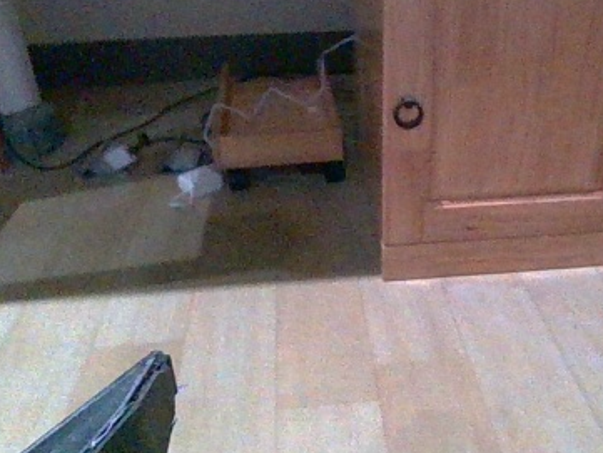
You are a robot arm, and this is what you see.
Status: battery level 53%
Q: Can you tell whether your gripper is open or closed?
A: No, not enough of it is visible
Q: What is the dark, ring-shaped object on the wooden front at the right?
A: A ring pull handle
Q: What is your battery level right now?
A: 53%
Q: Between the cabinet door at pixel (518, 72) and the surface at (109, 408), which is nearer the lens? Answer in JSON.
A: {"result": "surface at (109, 408)"}
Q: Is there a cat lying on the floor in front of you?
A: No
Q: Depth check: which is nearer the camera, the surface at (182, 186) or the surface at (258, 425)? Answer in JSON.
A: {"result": "surface at (258, 425)"}
